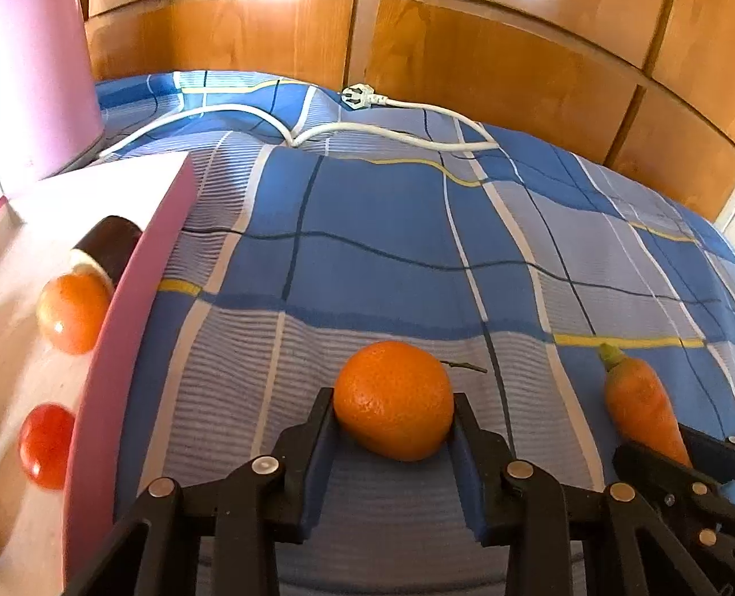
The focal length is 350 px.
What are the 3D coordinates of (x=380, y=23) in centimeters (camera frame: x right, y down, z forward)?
(0.8, -30.8, 30.2)

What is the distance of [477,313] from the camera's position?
167 mm

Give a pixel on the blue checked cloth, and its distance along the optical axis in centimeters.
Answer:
[394,254], 18.6 centimeters

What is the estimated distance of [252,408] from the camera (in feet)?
0.38

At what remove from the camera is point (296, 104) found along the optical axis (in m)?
0.32

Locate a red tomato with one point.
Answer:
(45,444)

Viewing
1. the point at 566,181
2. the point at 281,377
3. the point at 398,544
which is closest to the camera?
the point at 398,544

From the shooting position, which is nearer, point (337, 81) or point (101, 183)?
point (101, 183)

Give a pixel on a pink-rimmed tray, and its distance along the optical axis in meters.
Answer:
(125, 311), 0.107 meters

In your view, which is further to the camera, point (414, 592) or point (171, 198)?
point (171, 198)

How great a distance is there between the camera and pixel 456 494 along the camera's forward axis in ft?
0.34

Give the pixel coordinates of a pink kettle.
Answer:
[34, 65]

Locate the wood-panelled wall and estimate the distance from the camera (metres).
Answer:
(509, 25), 0.290 metres

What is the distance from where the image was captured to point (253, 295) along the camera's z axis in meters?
0.15

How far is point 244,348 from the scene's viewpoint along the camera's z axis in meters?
0.13

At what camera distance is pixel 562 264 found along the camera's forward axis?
20.9 centimetres

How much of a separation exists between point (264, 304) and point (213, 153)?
136mm

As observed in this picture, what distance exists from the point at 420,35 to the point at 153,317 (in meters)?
0.38

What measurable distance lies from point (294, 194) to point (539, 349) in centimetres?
16.5

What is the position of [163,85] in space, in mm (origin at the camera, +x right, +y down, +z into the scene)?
(-246, -252, 307)

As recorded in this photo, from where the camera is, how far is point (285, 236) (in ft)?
0.61

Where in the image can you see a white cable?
(393, 133)
